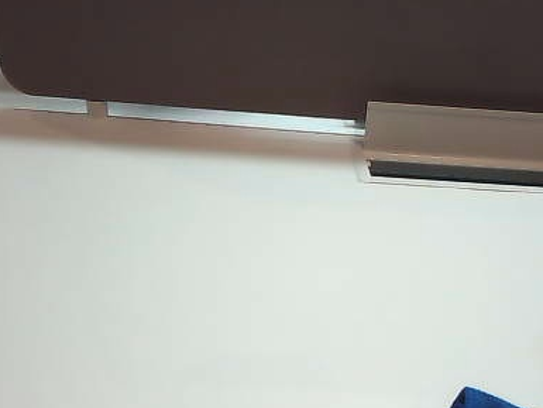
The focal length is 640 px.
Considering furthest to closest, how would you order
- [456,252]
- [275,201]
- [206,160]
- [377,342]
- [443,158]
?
[443,158]
[206,160]
[275,201]
[456,252]
[377,342]

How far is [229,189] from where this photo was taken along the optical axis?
0.623 m

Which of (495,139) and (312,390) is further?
(495,139)

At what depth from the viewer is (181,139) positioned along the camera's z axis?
0.759m

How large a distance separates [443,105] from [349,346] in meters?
0.458

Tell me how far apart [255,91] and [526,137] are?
0.326 m

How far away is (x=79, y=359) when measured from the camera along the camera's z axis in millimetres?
375

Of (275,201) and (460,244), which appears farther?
(275,201)

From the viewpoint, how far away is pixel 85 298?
0.434 m

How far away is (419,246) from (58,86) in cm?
50.0

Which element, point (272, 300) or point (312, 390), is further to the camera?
point (272, 300)

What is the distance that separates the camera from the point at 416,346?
1.302 feet

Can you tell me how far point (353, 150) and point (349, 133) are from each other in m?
0.072

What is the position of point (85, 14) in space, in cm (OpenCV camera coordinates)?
(-20.7, -21.0, 76.0)

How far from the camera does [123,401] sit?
0.342 meters

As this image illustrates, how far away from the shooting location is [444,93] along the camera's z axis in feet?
2.510

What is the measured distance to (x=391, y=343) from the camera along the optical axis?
15.72 inches

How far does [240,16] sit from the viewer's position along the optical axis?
29.33 inches

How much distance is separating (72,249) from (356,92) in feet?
1.344

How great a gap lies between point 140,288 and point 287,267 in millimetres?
110

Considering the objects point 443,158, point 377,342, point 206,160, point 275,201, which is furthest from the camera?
point 443,158

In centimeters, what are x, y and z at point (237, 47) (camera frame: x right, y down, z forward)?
(-3.8, -17.9, 76.1)

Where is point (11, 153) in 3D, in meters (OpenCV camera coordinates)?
(-0.263, -0.050, 0.684)
